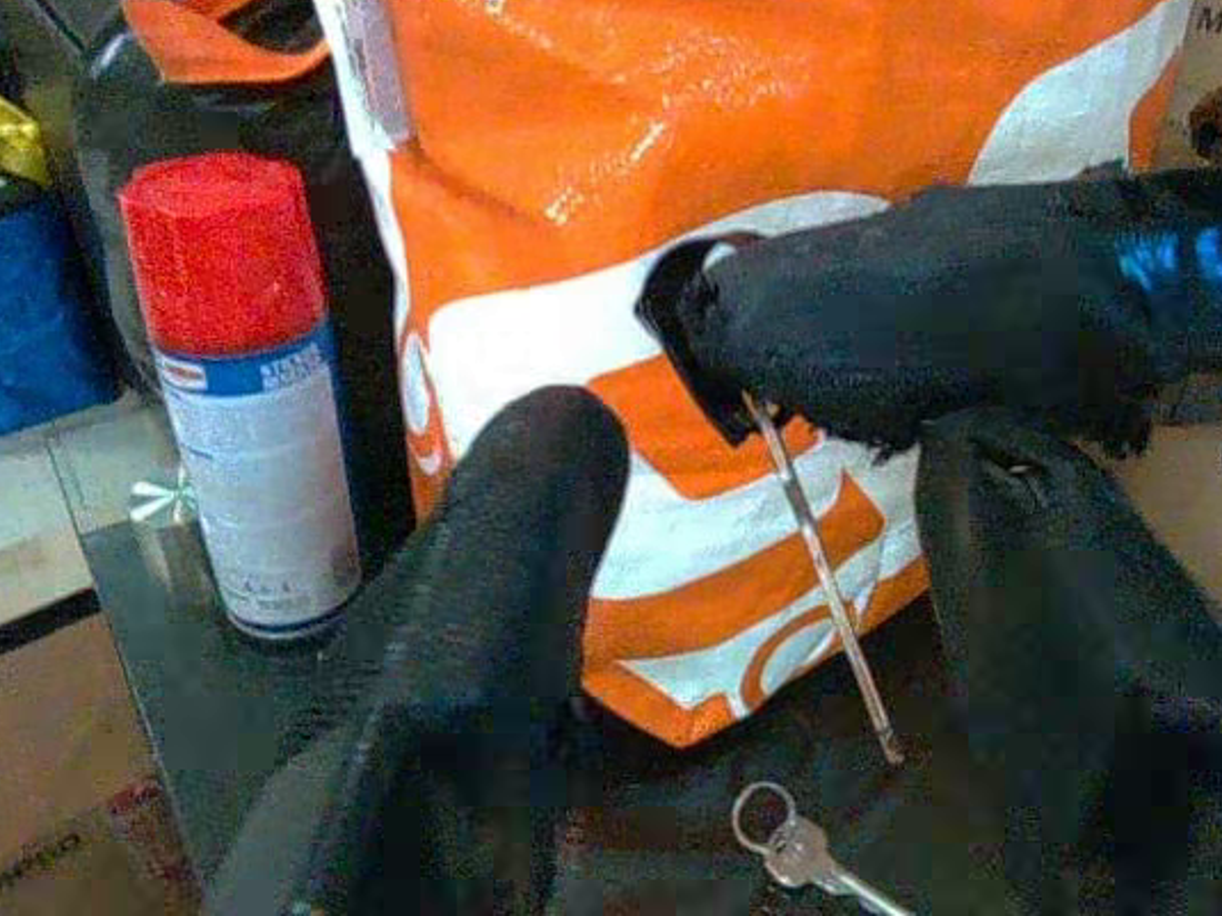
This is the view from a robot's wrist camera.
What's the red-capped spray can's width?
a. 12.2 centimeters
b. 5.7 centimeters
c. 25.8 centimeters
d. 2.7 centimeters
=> b
